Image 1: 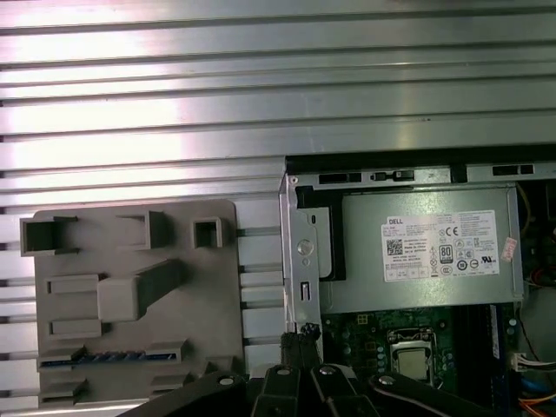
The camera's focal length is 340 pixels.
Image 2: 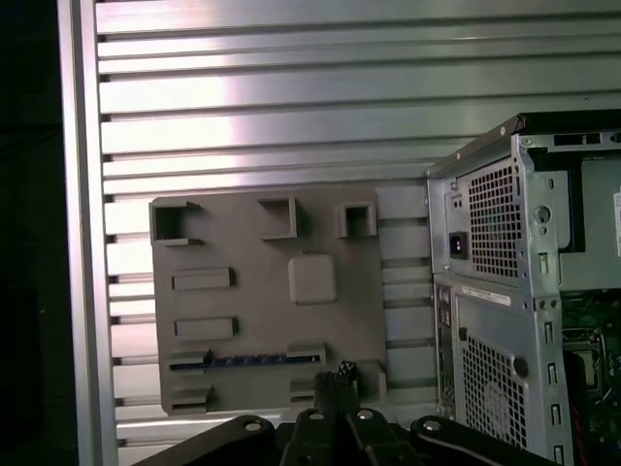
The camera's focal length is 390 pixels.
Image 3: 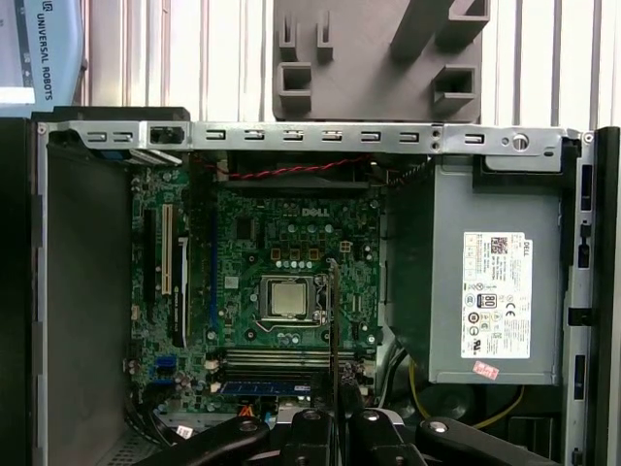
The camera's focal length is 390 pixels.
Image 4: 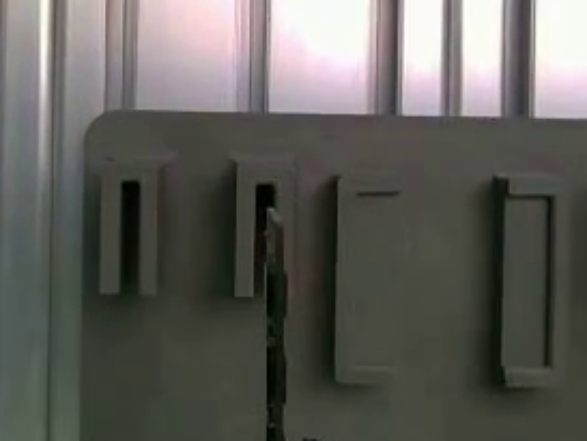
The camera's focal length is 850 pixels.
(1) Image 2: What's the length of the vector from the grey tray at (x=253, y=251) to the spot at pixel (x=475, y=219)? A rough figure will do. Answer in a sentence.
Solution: The grey tray at (x=253, y=251) and the spot at pixel (x=475, y=219) sit about 8 inches from each other.
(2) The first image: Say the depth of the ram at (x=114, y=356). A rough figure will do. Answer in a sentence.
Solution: The camera sees the ram at (x=114, y=356) at a depth of 14 inches.
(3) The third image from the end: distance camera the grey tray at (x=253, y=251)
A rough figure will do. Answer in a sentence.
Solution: Measured from the camera, the grey tray at (x=253, y=251) is 14 inches away.
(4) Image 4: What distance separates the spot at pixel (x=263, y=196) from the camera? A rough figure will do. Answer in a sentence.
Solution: From the lens, the spot at pixel (x=263, y=196) is about 9 inches away.
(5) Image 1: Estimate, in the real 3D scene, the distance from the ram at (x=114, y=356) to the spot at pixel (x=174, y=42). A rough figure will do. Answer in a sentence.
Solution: A string stretched from the ram at (x=114, y=356) to the spot at pixel (x=174, y=42) would measure 14 inches.
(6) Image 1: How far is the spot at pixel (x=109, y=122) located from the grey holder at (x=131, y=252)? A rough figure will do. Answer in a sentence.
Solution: The distance of the spot at pixel (x=109, y=122) from the grey holder at (x=131, y=252) is about 6 inches.
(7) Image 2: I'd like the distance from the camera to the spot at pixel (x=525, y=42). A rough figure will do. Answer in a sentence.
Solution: The spot at pixel (x=525, y=42) has a depth from the camera of 15 inches.
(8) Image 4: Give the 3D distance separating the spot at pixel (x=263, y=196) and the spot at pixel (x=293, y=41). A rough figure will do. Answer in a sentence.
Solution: A straight line from the spot at pixel (x=263, y=196) to the spot at pixel (x=293, y=41) would be 2 inches long.
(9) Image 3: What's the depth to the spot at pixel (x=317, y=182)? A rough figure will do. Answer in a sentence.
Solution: From the look of it, the spot at pixel (x=317, y=182) is 9 inches from the camera.
